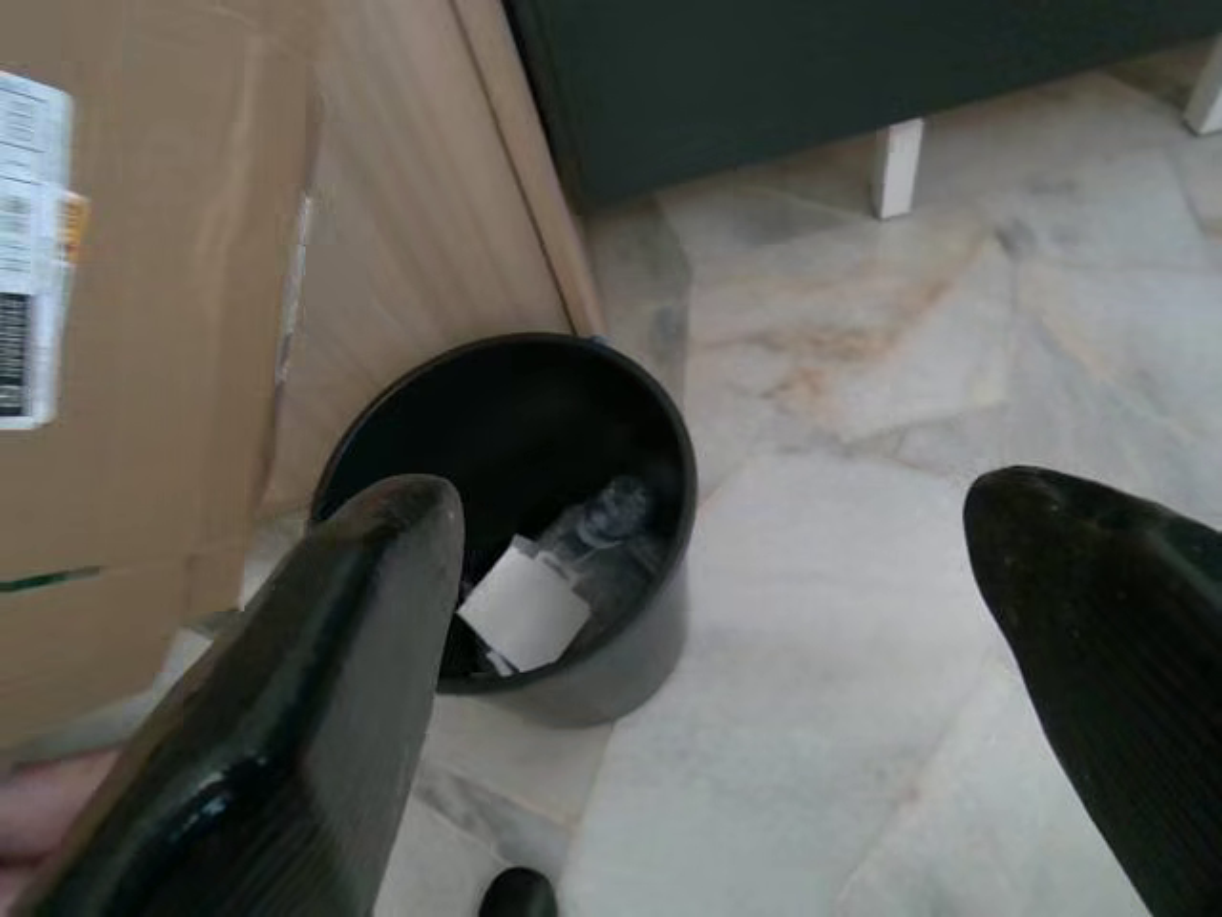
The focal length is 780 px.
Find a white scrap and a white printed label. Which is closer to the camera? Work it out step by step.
White scrap: at (522, 600), depth ~ 70.8 cm
White printed label: at (29, 247), depth ~ 21.9 cm
Compare the depths: 21.9 < 70.8
Closer to the camera: white printed label
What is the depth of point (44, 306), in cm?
22.6
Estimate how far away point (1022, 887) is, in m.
0.607
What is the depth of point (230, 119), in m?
0.263
